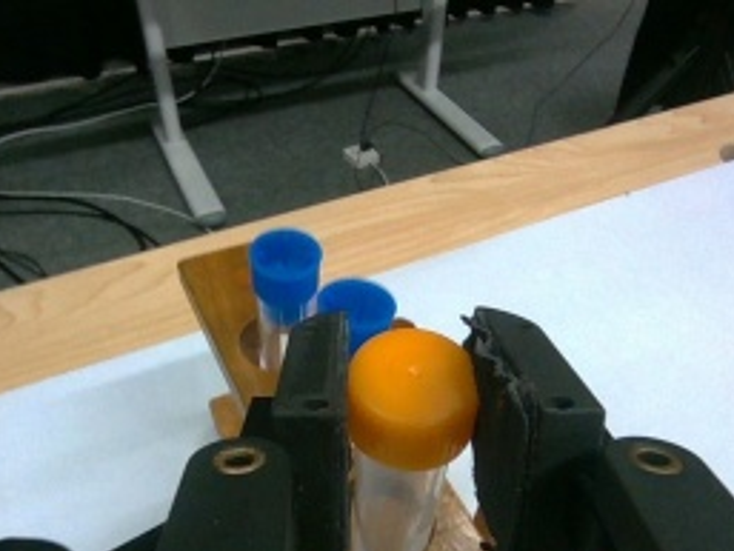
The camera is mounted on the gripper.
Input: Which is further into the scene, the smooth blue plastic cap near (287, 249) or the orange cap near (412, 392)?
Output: smooth blue plastic cap
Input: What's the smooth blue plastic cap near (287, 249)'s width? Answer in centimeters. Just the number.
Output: 1.5
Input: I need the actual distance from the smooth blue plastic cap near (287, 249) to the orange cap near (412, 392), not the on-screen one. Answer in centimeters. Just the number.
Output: 6.5
